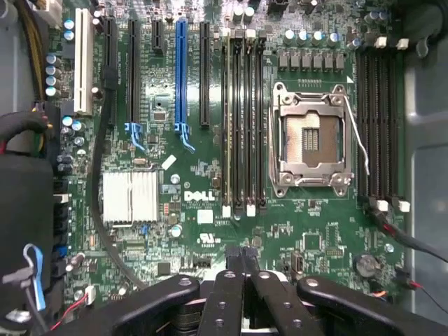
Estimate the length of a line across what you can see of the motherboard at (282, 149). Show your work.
True span ≈ 30.7 cm
Edges: (61, 151), (402, 148)
Span in the image = √((402 − 61)² + (151 − 148)²) = 341 px
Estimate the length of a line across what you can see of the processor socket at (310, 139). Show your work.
True span ≈ 8.3 cm
Edges: (309, 93), (311, 186)
Span in the image = √((311 − 309)² + (186 − 93)²) = 93 px
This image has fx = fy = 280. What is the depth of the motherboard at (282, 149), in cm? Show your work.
Depth = focal length × true span ÷ span in the image = 280 × 30.7 ÷ 341 = 25.2 cm
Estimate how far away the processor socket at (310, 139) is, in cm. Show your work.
Depth = focal length × true span ÷ span in the image = 280 × 8.3 ÷ 93 = 25.0 cm
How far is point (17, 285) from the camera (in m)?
0.14
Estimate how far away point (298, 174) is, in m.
0.24
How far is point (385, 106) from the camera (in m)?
0.25
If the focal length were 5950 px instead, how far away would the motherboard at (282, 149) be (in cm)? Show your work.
Depth = focal length × true span ÷ span in the image = 5950 × 30.7 ÷ 341 = 535.7 cm
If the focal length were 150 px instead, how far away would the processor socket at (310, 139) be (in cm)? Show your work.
Depth = focal length × true span ÷ span in the image = 150 × 8.3 ÷ 93 = 13.4 cm
